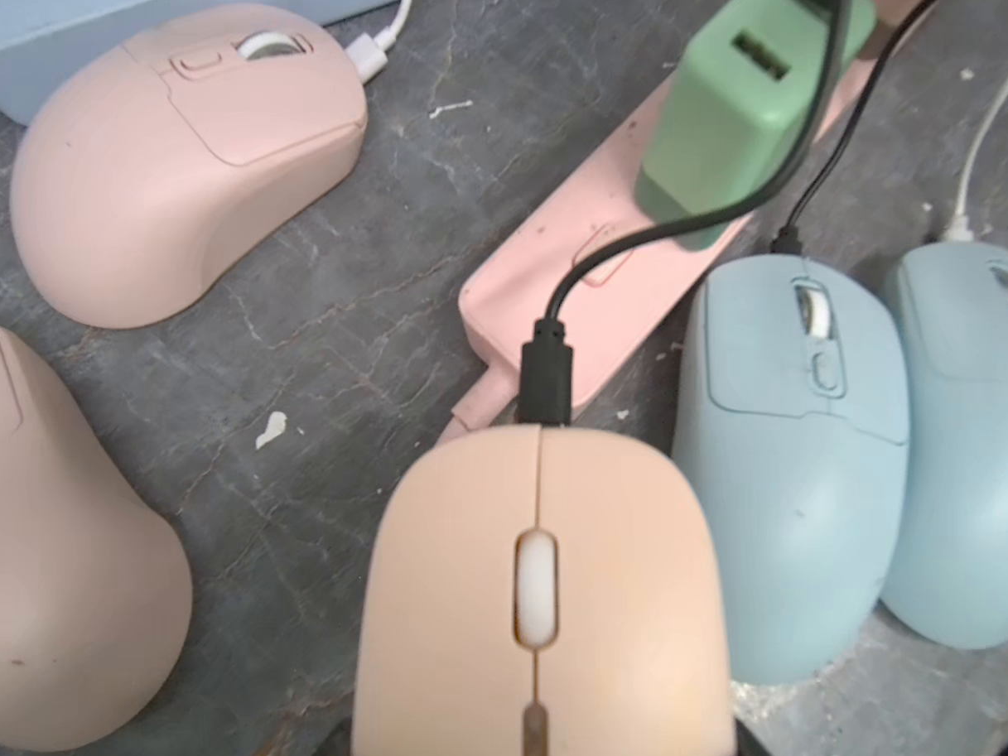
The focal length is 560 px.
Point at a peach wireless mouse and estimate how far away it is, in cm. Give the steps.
Location: (180, 148)
Edge pixels: (30, 275), (324, 30)
Span in the image = sqrt((324 - 30)^2 + (275 - 30)^2) = 383 px
Physical span: about 10.6 cm
Depth = focal length * physical span / span in the image = 560 * 10.6 / 383 = 15.5 cm
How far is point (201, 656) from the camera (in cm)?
15.0
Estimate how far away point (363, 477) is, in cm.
16.2
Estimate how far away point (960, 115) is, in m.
0.20
